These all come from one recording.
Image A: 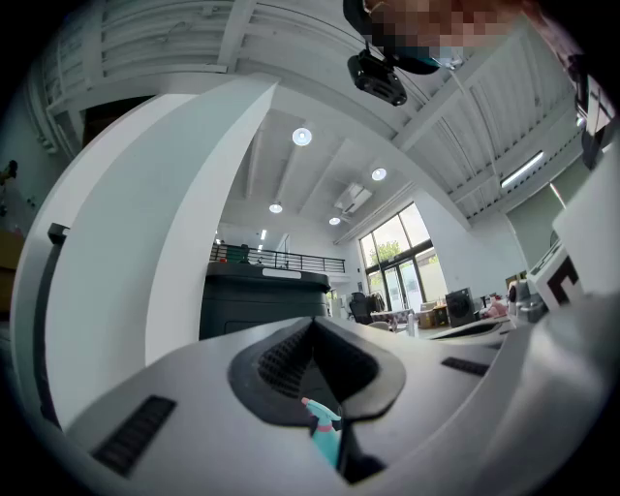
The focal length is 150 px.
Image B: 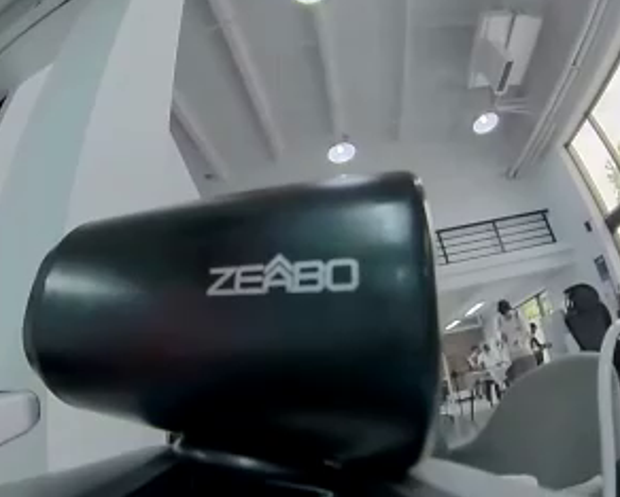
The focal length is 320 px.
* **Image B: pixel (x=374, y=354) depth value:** 0.07 m
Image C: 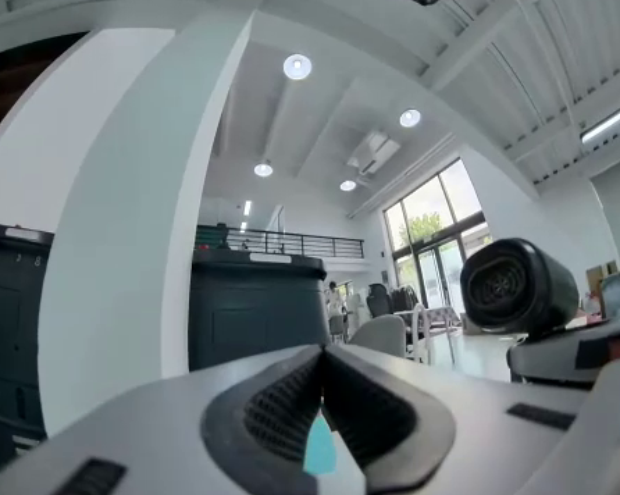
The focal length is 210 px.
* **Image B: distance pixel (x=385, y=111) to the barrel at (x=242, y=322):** 6.23 m
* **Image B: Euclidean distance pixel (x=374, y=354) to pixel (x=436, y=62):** 5.89 m
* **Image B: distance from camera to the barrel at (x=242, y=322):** 0.08 m
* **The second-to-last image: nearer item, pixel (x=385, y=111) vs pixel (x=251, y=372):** Pixel (x=251, y=372)
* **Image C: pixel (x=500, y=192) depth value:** 3.39 m
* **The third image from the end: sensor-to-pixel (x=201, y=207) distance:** 0.23 m
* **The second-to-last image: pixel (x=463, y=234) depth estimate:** 5.79 m
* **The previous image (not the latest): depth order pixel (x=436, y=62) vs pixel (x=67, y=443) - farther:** Pixel (x=436, y=62)
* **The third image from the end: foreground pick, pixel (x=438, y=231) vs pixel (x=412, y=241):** Pixel (x=438, y=231)
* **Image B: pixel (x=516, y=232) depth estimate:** 5.66 m
